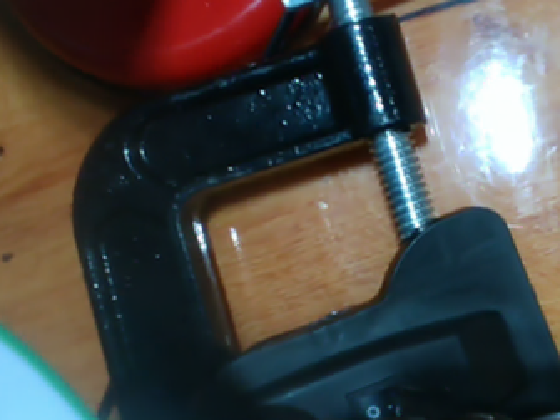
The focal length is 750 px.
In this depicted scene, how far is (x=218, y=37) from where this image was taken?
27.2cm

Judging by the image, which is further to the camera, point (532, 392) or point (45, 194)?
point (45, 194)

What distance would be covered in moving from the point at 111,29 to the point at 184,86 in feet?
0.116

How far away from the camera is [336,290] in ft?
0.926

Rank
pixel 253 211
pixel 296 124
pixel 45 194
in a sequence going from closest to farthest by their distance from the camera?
pixel 296 124 → pixel 253 211 → pixel 45 194

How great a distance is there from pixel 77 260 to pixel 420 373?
0.150 meters

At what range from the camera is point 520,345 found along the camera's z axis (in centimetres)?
23.7

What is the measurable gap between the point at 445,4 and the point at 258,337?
5.59 inches

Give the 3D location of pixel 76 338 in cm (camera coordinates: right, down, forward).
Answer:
(-8.2, 5.2, 30.5)

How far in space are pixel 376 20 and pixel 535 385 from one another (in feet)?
0.421

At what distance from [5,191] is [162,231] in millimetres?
87

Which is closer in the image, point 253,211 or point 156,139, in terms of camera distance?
point 156,139

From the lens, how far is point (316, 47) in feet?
0.855

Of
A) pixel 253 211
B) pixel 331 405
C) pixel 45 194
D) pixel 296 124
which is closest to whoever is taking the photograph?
pixel 331 405

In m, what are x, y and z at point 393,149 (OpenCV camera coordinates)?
(0.038, -0.020, 0.253)

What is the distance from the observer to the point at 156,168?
0.882 feet

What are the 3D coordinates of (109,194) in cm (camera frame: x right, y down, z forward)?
(-6.1, -0.5, 27.2)

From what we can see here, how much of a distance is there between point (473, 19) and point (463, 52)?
1.2 cm

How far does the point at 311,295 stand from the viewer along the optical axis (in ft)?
0.933

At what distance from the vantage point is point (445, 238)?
0.799 ft

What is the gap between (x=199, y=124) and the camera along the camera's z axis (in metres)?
0.267

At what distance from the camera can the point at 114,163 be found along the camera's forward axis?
0.272m
